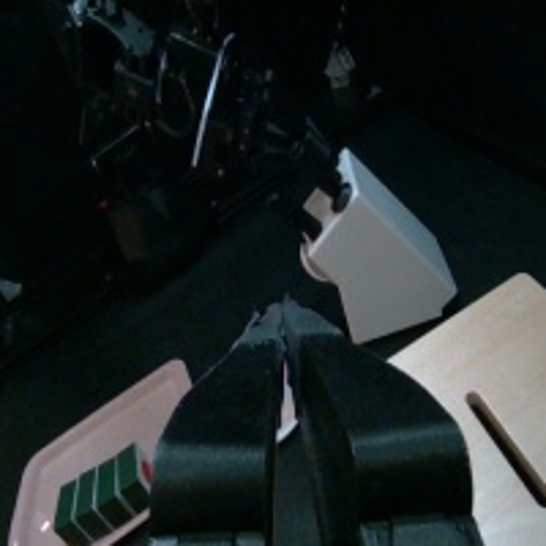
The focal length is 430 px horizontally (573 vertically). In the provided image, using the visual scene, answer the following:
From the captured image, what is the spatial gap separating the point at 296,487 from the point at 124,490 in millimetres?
143

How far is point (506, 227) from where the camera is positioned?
381 millimetres

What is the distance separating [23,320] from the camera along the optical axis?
64.0 centimetres

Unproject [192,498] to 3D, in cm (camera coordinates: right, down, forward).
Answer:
(-1.3, 2.8, 7.1)

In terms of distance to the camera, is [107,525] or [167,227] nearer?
[107,525]

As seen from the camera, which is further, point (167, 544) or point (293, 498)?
point (293, 498)

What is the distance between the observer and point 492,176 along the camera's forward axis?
433 millimetres

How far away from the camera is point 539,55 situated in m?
0.364

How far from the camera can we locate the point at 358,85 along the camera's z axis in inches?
25.09

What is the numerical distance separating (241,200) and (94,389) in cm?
26.4

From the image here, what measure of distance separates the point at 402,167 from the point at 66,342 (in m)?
0.467

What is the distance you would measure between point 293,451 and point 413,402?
0.265 m

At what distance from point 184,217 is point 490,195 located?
13.71 inches

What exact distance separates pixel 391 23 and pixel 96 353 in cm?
48.1

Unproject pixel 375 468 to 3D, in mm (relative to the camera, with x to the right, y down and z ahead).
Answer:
(17, 25, 72)

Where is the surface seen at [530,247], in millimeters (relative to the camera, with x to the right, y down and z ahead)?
(214, -16, 358)

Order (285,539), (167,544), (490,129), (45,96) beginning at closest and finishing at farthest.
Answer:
1. (167,544)
2. (285,539)
3. (490,129)
4. (45,96)

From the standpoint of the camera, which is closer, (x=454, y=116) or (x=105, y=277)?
(x=454, y=116)

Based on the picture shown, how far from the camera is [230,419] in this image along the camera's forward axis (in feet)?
0.264

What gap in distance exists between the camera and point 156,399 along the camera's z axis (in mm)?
435

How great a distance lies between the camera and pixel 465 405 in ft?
0.700

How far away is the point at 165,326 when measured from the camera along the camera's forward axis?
1.661 ft

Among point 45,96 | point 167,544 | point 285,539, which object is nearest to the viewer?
point 167,544
